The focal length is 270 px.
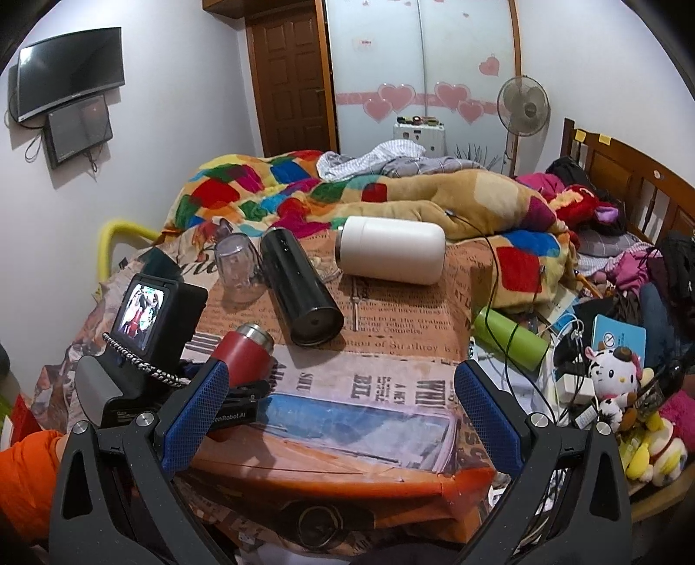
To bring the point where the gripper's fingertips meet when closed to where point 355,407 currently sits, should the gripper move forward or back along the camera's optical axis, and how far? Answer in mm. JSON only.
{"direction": "forward", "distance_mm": 124}

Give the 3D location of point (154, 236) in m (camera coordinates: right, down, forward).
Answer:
(-1.122, -0.311, 1.338)

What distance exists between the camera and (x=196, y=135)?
169.0 cm

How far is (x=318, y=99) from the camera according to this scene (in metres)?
2.255

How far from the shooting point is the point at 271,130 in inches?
100.21

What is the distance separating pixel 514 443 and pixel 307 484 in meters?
0.207

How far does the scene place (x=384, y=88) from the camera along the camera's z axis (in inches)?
64.38

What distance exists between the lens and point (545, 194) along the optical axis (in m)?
0.881

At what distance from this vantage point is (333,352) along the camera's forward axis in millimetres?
305

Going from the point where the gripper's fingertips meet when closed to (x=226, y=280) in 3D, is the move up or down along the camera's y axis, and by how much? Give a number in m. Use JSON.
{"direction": "up", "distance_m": 0.047}

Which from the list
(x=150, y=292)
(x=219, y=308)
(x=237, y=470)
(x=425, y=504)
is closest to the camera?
(x=150, y=292)

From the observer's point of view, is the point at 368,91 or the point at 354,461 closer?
the point at 354,461

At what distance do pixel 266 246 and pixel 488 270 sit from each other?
0.427 metres

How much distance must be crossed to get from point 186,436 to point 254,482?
0.192 m

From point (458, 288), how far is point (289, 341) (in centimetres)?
27.0

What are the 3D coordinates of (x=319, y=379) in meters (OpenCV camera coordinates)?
(-0.021, 0.100, 0.281)

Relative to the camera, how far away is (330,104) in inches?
69.40

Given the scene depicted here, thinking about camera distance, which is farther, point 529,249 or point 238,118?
point 238,118

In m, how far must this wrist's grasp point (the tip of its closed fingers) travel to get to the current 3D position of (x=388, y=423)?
0.150

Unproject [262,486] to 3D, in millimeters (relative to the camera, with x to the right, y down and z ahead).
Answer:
(-75, 195, 203)

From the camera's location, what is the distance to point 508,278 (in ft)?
1.643

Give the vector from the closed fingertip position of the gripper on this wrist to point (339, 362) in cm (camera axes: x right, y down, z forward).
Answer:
(0.0, 4.7, 16.6)

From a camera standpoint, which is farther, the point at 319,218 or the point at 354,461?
the point at 319,218

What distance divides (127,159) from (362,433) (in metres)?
1.781

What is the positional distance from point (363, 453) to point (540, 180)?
139.7 centimetres

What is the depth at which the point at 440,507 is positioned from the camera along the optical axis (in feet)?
0.571

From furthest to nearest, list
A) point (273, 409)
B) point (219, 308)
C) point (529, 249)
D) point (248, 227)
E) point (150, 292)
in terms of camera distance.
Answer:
point (248, 227)
point (529, 249)
point (219, 308)
point (273, 409)
point (150, 292)
